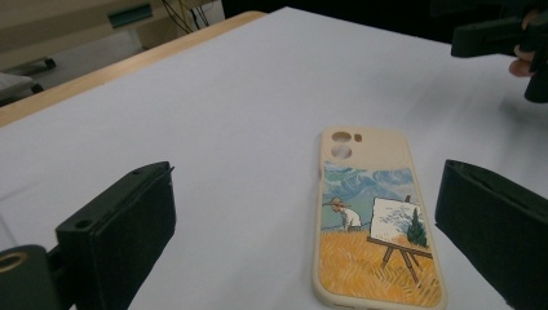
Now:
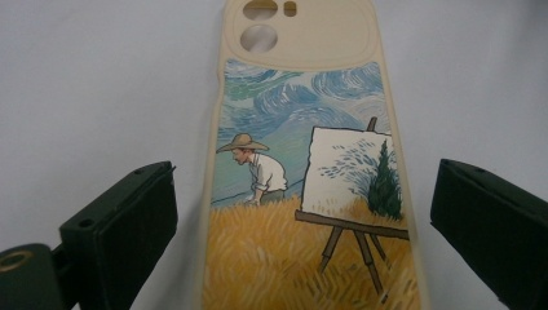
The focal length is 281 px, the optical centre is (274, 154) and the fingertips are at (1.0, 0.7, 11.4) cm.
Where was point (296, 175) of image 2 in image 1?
[366, 220]
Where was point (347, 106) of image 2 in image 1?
[393, 189]
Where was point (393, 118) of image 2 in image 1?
[420, 196]
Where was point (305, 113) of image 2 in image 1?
[370, 190]
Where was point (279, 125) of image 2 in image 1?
[355, 195]
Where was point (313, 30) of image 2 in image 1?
[371, 149]
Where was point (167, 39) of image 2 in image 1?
[287, 149]
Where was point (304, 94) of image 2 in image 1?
[368, 181]
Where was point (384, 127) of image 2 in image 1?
[415, 200]
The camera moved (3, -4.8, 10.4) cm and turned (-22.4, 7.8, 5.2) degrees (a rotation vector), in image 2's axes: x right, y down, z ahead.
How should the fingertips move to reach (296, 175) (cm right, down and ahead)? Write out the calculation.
In image 1: (366, 220)
Lens distortion: small
Corrected for the turn = (366, 220) rotated by (22.4, -7.8, -5.2) degrees = (325, 102)
Shift in y = 102 - 175 = -73 px
Pixels from centre = 102 - 154 = -52 px
Depth = (focal length · move down - pixels from centre · move ahead) / shift = (281 · (-4.8) - (-52) · 10.4) / (-73) = (-1348.8 - (-540.8)) / (-73) = -808 / (-73) = 11.1 cm
Right of the camera = (x - centre x) · depth / focal length = (296 - 274) · 11.1 / 281 = 0.9 cm
Down from the camera = (y - centre y) · depth / focal length = (175 - 154) · 11.1 / 281 = 0.8 cm
Offset = (right, down, depth) - fingertips = (0.9, 0.8, 11.1) - (1.0, 0.7, 11.4) = (-0.1, 0.1, -0.3) cm
Between the fingers? yes
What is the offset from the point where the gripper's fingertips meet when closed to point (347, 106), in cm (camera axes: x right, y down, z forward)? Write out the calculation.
In image 1: (393, 189)
Lens distortion: small
Corrected for the turn = (393, 189) rotated by (22.4, -7.8, -5.2) degrees = (351, 69)
Shift in y = 69 - 106 = -37 px
Pixels from centre = 69 - 154 = -85 px
Depth = (focal length · move down - pixels from centre · move ahead) / shift = (281 · (-4.8) - (-85) · 10.4) / (-37) = (-1348.8 - (-884)) / (-37) = -464.8 / (-37) = 12.6 cm
Right of the camera = (x - centre x) · depth / focal length = (347 - 274) · 12.6 / 281 = 3.3 cm
Down from the camera = (y - centre y) · depth / focal length = (106 - 154) · 12.6 / 281 = -2.2 cm
Offset = (right, down, depth) - fingertips = (3.3, -2.2, 12.6) - (1.0, 0.7, 11.4) = (2.3, -2.9, 1.2) cm
Between the fingers? no
